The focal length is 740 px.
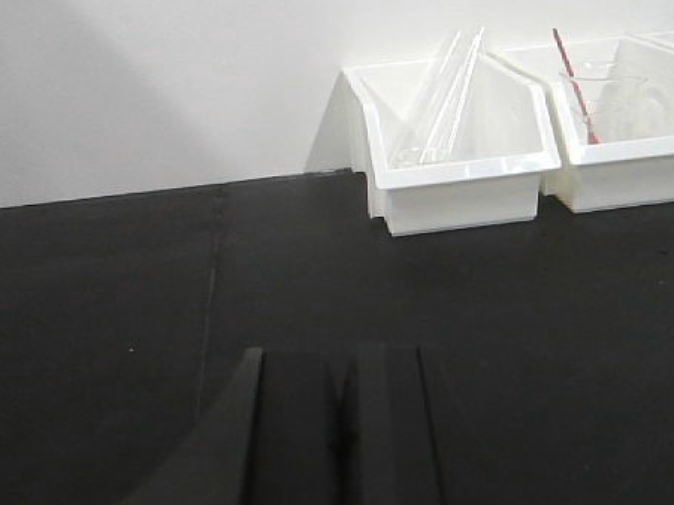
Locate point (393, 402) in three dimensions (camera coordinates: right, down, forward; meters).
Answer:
(0.007, 0.020, 0.098)

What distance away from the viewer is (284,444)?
0.298 ft

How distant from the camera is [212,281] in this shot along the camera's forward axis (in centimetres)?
59.2

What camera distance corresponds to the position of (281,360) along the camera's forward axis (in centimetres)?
11.1

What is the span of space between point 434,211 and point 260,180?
0.844 ft

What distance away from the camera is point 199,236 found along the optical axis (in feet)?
2.223

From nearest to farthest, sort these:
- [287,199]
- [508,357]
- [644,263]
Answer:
[508,357] → [644,263] → [287,199]

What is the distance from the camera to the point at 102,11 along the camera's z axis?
73.0 cm

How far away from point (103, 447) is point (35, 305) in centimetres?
20.7

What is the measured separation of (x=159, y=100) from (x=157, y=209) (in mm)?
120

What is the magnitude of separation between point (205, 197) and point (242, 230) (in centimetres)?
11.1

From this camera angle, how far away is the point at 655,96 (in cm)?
70.6

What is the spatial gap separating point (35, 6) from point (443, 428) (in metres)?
0.748

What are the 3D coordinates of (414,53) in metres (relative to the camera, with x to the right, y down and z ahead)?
(0.084, -0.215, 0.782)

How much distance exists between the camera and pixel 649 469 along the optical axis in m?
0.366

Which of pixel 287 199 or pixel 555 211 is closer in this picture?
pixel 555 211

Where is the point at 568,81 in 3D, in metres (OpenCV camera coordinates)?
(0.245, -0.181, 0.773)

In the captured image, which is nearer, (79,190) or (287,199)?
(287,199)

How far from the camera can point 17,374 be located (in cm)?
49.1

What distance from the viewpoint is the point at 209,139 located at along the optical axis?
0.799m

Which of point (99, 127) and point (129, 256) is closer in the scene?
point (129, 256)

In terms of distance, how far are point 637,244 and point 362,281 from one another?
0.720 ft

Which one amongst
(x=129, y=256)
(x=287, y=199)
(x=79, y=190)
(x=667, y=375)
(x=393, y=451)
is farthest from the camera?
(x=79, y=190)
